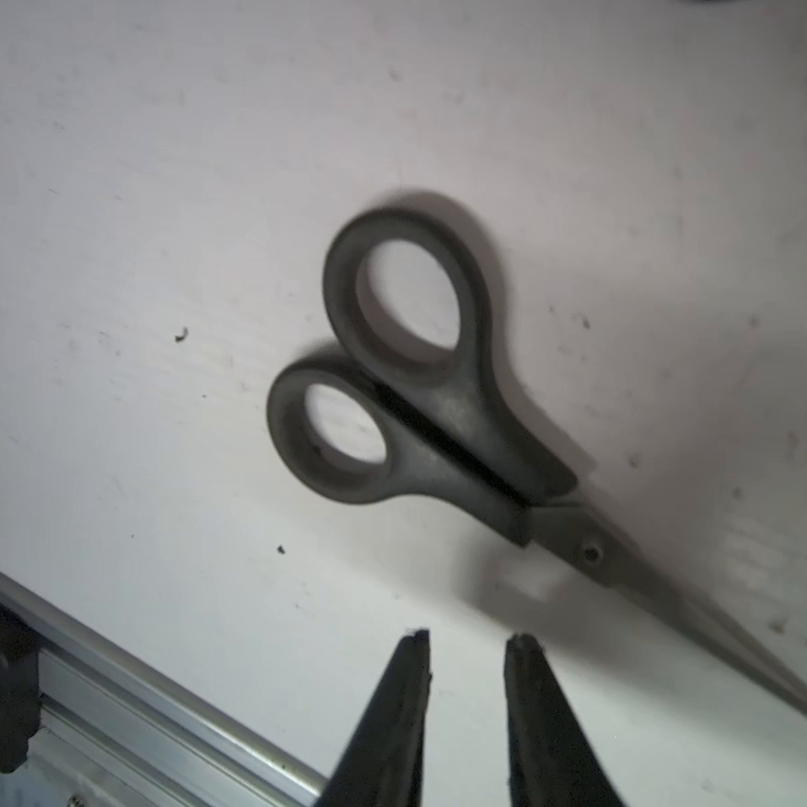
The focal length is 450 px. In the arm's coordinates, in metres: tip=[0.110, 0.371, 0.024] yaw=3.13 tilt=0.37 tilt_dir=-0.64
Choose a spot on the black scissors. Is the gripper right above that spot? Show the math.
Black scissors: pixel (462, 452)
Spot straight below the gripper: (476, 615)
Offset right in the picture ≈ -0.003 m
Offset up in the picture ≈ 0.039 m
Picture right, in the arm's axes = (cos(yaw), sin(yaw)) = (cos(3.13), sin(3.13)) = (-1.000, 0.012)
Picture up, in the arm's axes = (-sin(yaw), cos(yaw)) = (-0.012, -1.000)
Move = offset right * picture right + offset up * picture up = -0.003 * (-1.000, 0.012) + 0.039 * (-0.012, -1.000) = (0.003, -0.039) m
Goal = tip + move = (0.110, 0.371) + (0.003, -0.039) = (0.113, 0.332) m
Distance to move = sqrt(0.003^2 + (-0.039)^2) = 0.039 m
Lined up (within 0.02 m)? 0.039 >= 0.02, so no
